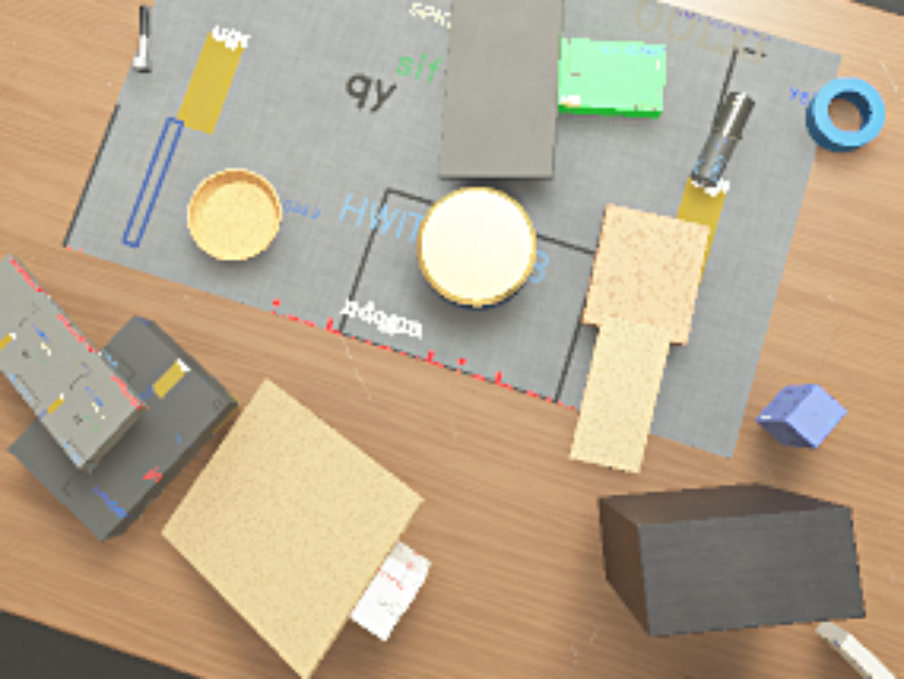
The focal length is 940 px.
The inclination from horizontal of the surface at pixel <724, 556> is 0°.
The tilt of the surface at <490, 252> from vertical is 90°.
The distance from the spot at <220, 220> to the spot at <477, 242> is 19.4cm.
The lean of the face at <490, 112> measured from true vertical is 75°.
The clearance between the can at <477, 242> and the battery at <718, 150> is 12.4cm.
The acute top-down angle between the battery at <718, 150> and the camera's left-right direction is 64°.
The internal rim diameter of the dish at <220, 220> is 6.5cm.
